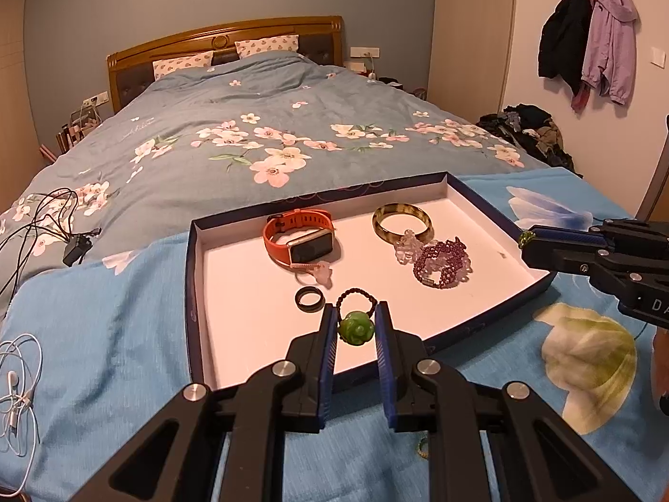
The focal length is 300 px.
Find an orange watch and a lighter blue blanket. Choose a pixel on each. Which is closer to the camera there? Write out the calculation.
Orange watch: at (312, 246), depth: about 25.1 cm
Lighter blue blanket: at (113, 337), depth: about 16.9 cm
Compare the depths: 16.9 < 25.1
Answer: lighter blue blanket
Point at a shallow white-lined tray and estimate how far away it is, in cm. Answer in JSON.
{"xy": [248, 315], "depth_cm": 21.2}
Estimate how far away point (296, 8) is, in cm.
166.3
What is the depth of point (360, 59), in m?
2.10
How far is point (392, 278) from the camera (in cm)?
24.9
